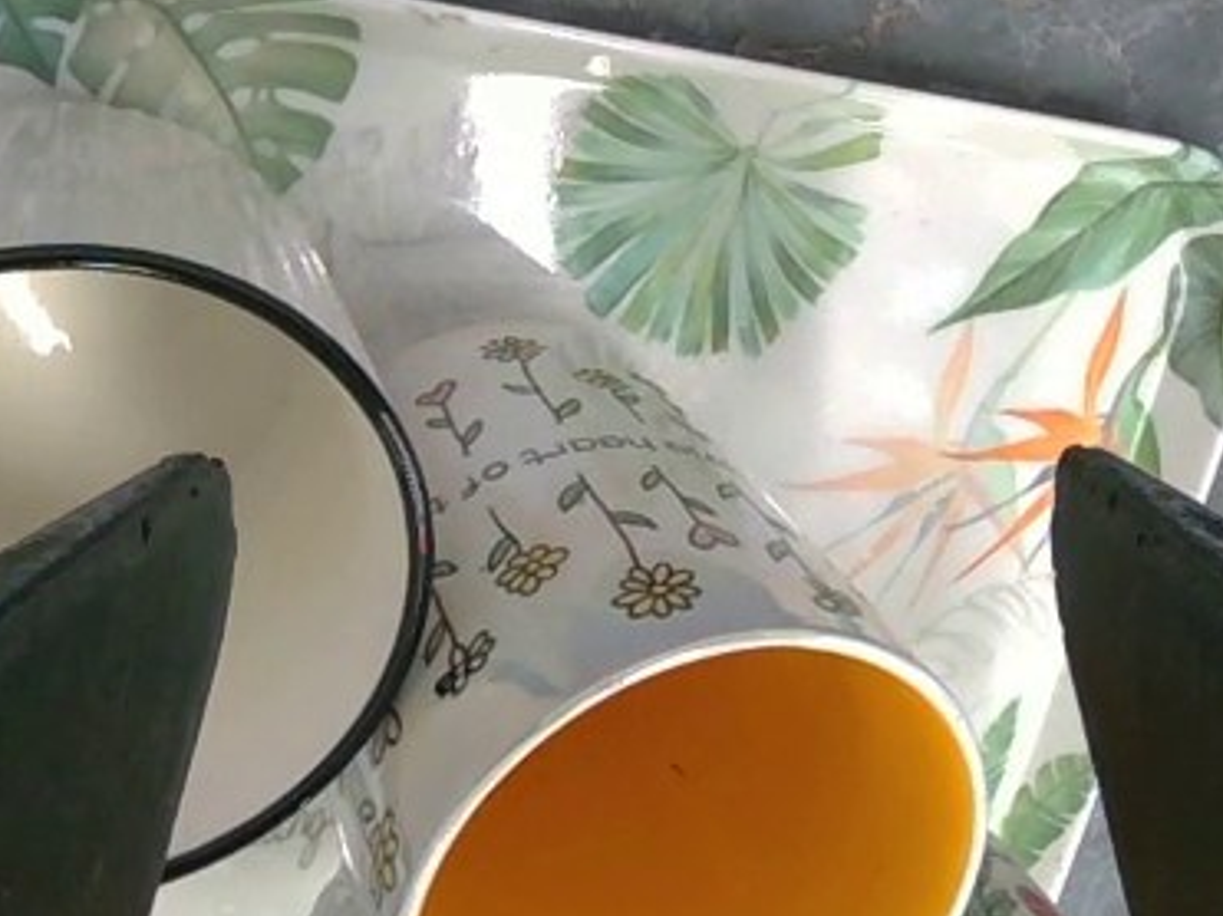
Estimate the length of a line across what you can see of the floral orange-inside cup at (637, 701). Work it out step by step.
Real size: about 7.3 cm
Edge pixels: (400, 701), (951, 701)
Size in the image = 951 - 400 = 551 px
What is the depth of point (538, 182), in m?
0.276
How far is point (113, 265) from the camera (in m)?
0.159
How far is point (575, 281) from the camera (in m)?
0.286
